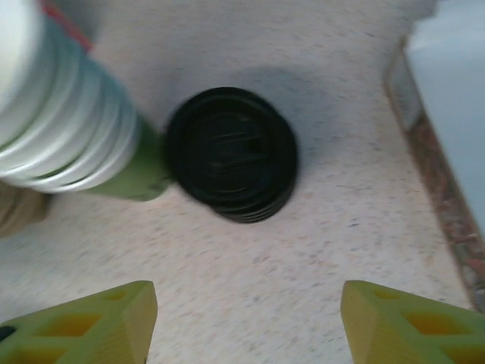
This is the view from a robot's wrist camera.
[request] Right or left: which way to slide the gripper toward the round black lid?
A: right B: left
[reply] B: left
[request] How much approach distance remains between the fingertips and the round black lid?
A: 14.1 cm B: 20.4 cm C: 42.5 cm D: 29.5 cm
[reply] A: 14.1 cm
